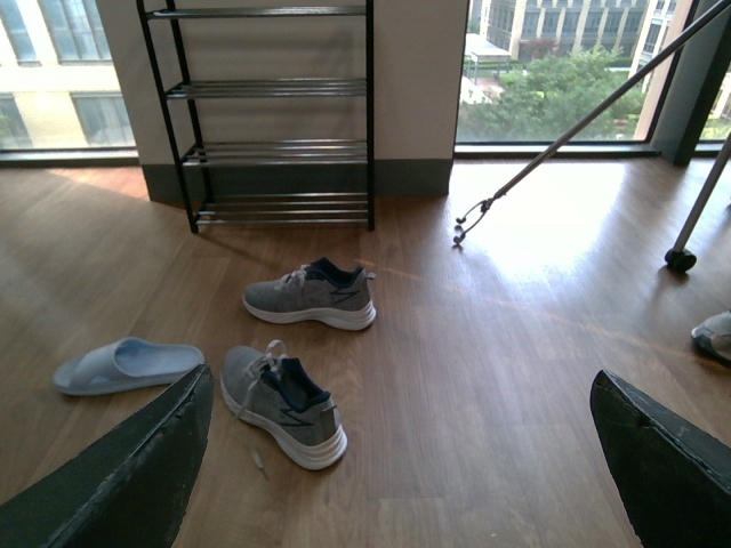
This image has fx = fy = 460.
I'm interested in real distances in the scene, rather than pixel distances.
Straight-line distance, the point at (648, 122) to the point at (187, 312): 177.4 centimeters.
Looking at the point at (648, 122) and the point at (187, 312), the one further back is the point at (648, 122).
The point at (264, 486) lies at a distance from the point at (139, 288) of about 61.3 centimeters.
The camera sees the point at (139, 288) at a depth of 103.6 centimeters.
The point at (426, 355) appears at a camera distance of 84.2 centimeters.
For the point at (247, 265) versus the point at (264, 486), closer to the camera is the point at (264, 486).
